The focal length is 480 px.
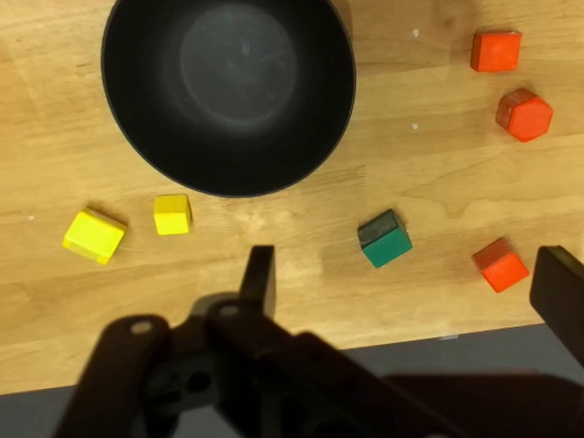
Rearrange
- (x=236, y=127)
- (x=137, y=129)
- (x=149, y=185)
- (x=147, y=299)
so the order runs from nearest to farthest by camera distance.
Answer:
1. (x=137, y=129)
2. (x=236, y=127)
3. (x=149, y=185)
4. (x=147, y=299)

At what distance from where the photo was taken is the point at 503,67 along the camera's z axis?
37.1 cm

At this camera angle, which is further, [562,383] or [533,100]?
[533,100]

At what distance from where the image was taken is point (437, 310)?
1.684ft

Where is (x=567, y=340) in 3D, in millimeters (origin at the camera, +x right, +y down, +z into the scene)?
(81, 36, 136)

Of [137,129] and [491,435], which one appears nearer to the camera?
[491,435]

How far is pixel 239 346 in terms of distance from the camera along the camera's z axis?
0.101 m

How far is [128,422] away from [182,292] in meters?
0.426

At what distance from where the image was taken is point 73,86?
0.397m

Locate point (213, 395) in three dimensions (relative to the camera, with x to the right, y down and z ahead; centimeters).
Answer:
(-1.9, 4.2, 11.6)

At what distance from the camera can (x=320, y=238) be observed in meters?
0.468

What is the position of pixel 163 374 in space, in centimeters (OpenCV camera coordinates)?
(-2.8, 3.4, 10.6)

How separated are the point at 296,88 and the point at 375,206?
0.134m

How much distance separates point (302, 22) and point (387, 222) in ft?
0.614

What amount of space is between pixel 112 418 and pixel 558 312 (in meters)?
0.125

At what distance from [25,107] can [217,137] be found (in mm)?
155

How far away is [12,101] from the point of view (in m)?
0.404

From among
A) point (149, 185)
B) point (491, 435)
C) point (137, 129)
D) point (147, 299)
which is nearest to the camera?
point (491, 435)

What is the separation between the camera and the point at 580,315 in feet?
0.424

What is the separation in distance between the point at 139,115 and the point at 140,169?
0.082 meters

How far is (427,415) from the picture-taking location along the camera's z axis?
7.2cm

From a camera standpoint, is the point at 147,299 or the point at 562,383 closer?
the point at 562,383

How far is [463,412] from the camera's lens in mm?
83
